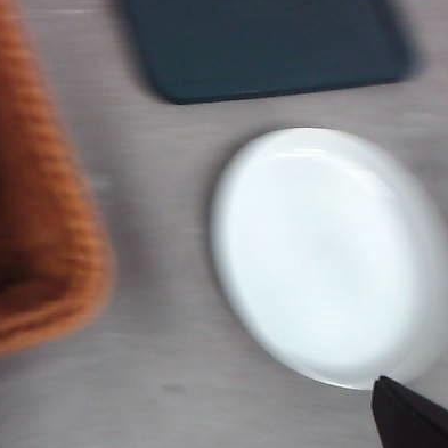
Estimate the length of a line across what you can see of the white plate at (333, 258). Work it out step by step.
Actual span ~ 19.0 cm
Edges: (306, 128), (361, 388)
Span in pixels = sqrt((361 - 306)**2 + (388 - 128)**2) = 266 px
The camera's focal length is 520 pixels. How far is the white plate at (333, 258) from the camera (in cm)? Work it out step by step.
Distance = focal length * actual span / span in pixels = 520 * 19.0 / 266 = 37.1 cm
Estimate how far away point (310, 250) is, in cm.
37.4
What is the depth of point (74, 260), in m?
0.251
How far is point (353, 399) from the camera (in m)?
0.360
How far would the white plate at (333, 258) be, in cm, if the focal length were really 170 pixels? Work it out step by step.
Distance = focal length * actual span / span in pixels = 170 * 19.0 / 266 = 12.1 cm
